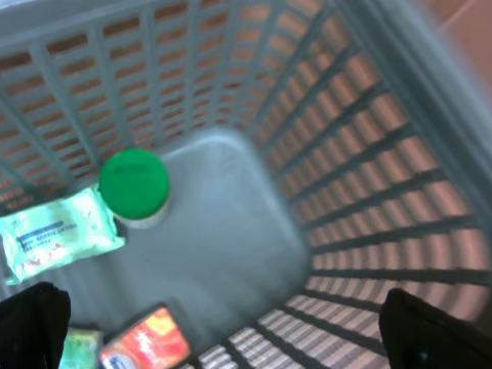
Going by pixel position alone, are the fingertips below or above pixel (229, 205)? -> below
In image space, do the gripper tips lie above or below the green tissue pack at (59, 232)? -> below
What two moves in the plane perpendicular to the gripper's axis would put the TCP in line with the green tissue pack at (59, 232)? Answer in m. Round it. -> left by 0.17m and down by 0.13m
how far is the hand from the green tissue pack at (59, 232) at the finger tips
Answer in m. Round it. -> 0.31m
